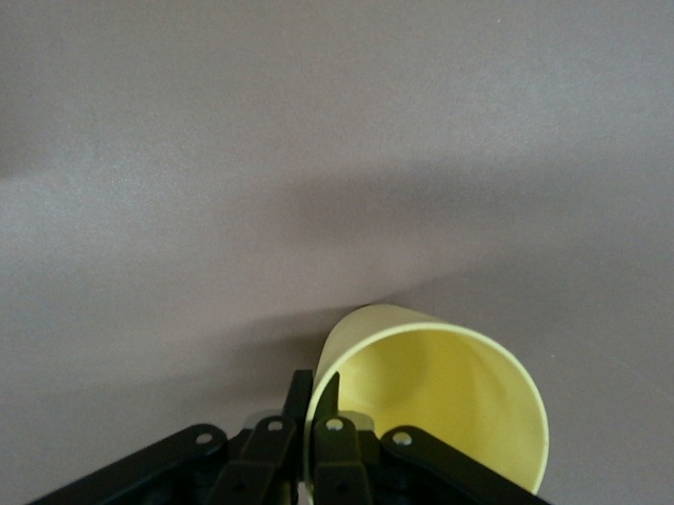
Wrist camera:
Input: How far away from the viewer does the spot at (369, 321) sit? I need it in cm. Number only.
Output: 15.8
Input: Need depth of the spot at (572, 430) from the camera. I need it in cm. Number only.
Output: 22.5
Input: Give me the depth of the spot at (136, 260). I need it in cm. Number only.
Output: 18.2
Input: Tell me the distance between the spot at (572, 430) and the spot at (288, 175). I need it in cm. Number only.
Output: 20.7
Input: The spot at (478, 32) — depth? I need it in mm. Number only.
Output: 187
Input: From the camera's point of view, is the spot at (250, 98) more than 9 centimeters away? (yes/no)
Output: yes
